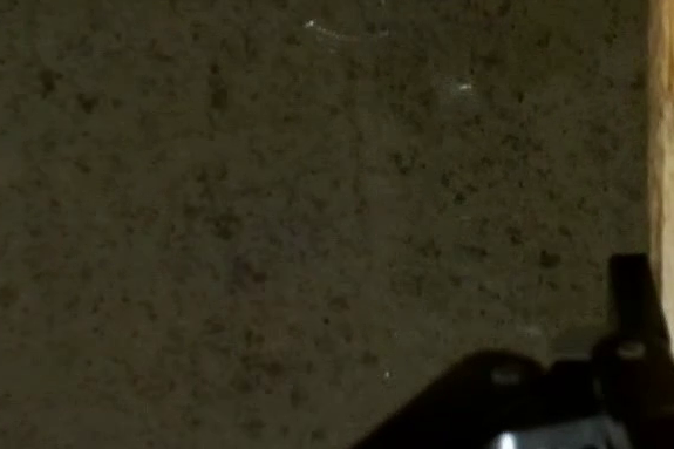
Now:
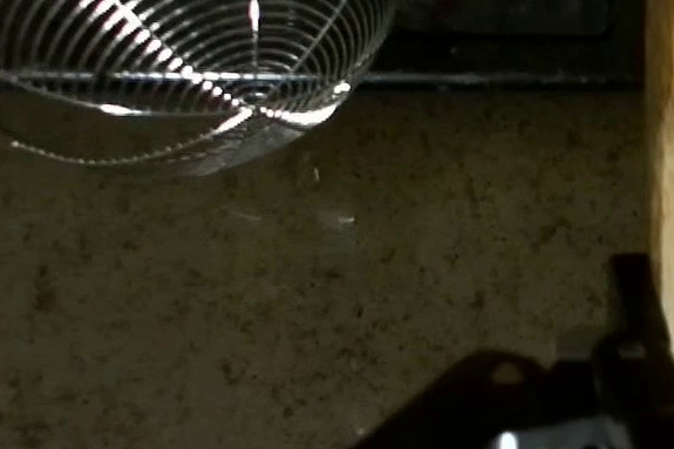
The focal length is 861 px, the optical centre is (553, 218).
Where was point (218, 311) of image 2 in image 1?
[382, 103]
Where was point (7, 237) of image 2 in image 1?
[177, 38]
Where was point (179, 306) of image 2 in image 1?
[345, 99]
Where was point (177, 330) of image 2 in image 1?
[346, 123]
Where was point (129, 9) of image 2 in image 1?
out of view
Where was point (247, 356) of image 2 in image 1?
[415, 147]
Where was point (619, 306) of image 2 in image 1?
on the gripper
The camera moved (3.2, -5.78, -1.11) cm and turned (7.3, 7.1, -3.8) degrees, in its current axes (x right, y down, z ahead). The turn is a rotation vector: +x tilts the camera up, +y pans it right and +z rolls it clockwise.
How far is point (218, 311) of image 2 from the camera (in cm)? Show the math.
In image 1: (382, 103)
Lens distortion: small
Corrected for the turn = (382, 103) rotated by (-7.3, -7.1, 3.8) degrees = (275, 197)
Parallax in y = 197 - 311 = -114 px
Pixels from centre = 197 - 218 = -21 px
Depth = (focal length * move down - pixels from centre * move ahead) / parallax = (861 * (-5.78) - (-21) * (-1.11)) / (-114) = (-4976.58 - 23.31) / (-114) = -4999.89 / (-114) = 43.9 cm
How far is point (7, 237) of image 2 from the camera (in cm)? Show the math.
In image 1: (177, 38)
Lens distortion: small
Corrected for the turn = (177, 38) rotated by (-7.3, -7.1, 3.8) degrees = (62, 113)
Parallax in y = 113 - 237 = -124 px
Pixels from centre = 113 - 218 = -105 px
Depth = (focal length * move down - pixels from centre * move ahead) / parallax = (861 * (-5.78) - (-105) * (-1.11)) / (-124) = (-4976.58 - 116.55) / (-124) = -5093.13 / (-124) = 41.1 cm
